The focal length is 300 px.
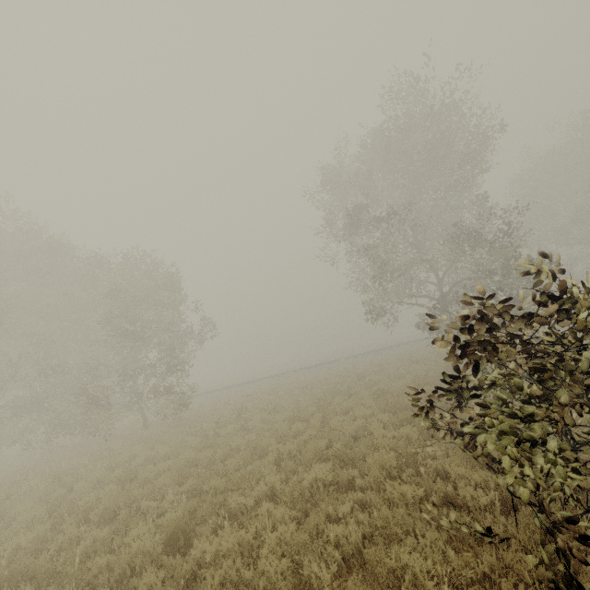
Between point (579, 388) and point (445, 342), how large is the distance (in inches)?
47.8

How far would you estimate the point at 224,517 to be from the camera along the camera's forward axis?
636 centimetres

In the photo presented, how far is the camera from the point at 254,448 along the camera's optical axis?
996 centimetres

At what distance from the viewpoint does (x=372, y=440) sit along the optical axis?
859cm

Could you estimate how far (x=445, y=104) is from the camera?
17.7m

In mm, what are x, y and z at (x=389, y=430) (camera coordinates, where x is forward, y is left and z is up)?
(8383, -2685, -3864)

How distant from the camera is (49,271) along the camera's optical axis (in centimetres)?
1836

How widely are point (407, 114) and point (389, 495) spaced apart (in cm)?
1967

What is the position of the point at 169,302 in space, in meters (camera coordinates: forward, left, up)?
(19.30, 8.23, -0.51)

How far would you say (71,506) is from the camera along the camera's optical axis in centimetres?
901

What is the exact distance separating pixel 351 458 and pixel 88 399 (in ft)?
49.1

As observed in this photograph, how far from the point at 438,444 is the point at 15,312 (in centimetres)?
2104

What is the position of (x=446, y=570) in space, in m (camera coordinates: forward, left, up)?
(3.60, -1.85, -3.36)

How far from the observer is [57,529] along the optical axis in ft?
24.9

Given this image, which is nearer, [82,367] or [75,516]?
[75,516]

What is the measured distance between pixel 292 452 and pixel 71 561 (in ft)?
17.5

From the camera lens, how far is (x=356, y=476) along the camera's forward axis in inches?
264

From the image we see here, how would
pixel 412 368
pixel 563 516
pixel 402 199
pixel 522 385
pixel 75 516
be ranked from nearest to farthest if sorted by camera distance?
pixel 522 385 → pixel 563 516 → pixel 75 516 → pixel 412 368 → pixel 402 199

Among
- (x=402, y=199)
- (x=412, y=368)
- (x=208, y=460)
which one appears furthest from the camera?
(x=402, y=199)

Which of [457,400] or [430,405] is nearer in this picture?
[430,405]

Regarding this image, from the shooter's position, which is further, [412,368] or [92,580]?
[412,368]

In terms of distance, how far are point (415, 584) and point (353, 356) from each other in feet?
109

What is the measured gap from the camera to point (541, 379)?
329 centimetres
